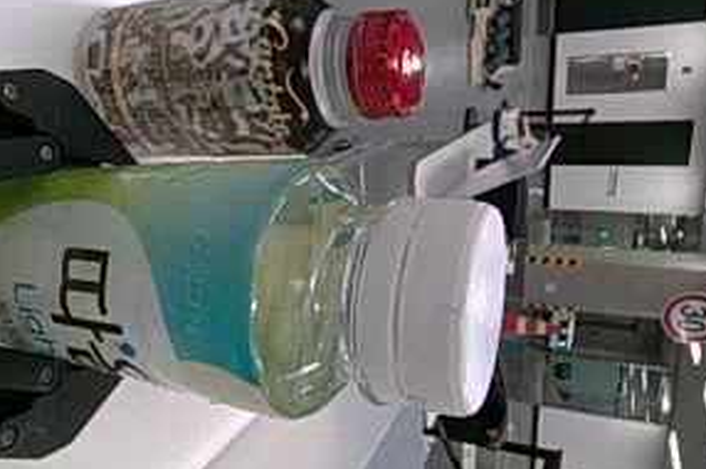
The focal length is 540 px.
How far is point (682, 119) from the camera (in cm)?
787.9
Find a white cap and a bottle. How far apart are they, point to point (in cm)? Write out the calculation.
White cap: at (433, 280), depth ≈ 9.4 cm
Bottle: at (233, 72), depth ≈ 18.8 cm
Gap across the image ≈ 9.0 cm
Depth gap = 18.8 − 9.4 = 9.4 cm
Total distance = √(gap across the image² + depth gap²) = √(9.0² + 9.4²) = 13.0 cm
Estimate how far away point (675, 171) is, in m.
8.085
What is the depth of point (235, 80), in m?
0.189
